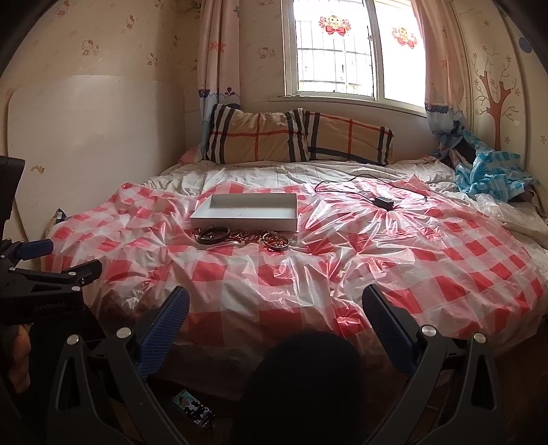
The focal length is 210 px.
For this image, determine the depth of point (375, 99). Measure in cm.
123.2 centimeters

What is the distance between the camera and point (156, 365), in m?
0.064 meters

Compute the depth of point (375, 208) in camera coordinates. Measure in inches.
23.8 inches

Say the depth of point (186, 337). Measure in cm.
27.5 centimeters

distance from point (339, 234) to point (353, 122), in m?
1.040 meters

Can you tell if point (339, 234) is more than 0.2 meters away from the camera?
Yes

